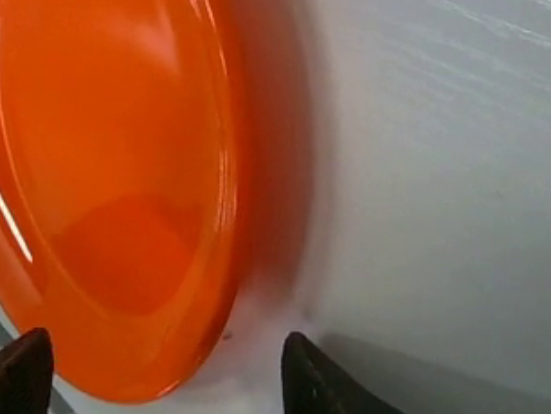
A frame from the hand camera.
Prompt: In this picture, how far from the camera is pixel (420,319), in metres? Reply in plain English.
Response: Pixel (420,319) has a depth from the camera of 0.132 metres.

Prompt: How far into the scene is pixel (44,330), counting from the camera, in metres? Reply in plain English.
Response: Seen from the camera, pixel (44,330) lies at a depth of 0.140 metres.

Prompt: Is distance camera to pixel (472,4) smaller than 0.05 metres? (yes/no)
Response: no

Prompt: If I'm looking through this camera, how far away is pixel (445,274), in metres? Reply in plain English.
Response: Pixel (445,274) has a depth from the camera of 0.126 metres.

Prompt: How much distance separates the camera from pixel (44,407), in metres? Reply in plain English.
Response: The depth of pixel (44,407) is 0.133 metres.

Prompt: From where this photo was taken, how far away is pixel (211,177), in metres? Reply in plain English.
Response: In this image, the depth of pixel (211,177) is roughly 0.152 metres.

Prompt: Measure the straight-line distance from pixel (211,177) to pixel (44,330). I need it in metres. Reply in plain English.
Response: In the real scene, pixel (211,177) and pixel (44,330) are separated by 0.048 metres, point to point.

